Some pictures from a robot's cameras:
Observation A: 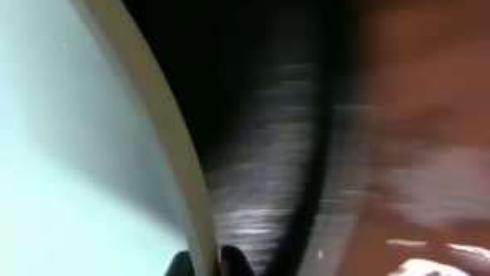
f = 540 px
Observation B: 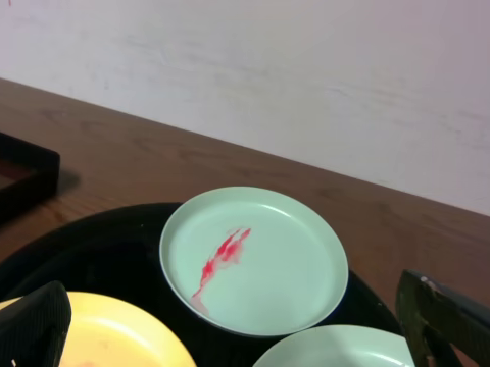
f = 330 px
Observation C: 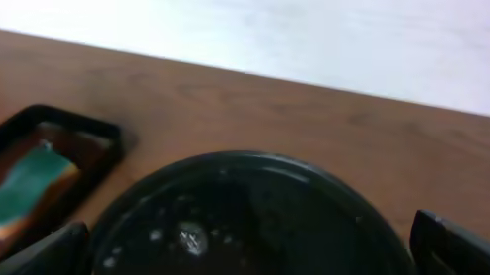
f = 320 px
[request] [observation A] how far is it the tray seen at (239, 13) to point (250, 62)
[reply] ~15 mm
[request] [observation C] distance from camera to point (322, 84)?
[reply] ~651 mm
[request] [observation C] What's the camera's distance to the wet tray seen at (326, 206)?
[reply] ~415 mm
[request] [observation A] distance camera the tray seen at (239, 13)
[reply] ~156 mm
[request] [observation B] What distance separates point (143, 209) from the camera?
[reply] ~377 mm
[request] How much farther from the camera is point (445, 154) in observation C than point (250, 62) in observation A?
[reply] 350 mm
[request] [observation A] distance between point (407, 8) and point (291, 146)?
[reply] ~52 mm
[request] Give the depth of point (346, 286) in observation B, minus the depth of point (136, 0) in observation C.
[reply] -339 mm
